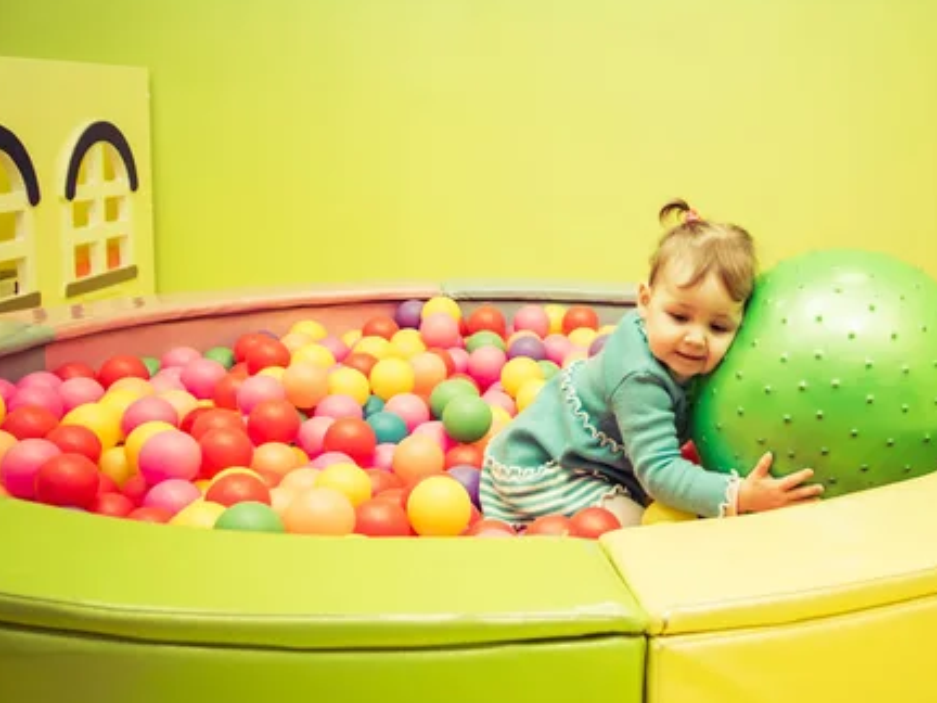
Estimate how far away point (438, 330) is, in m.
2.46
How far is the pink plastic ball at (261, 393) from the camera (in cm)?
201.6
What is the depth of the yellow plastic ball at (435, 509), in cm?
151.5
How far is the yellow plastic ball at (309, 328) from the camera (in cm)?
244.9
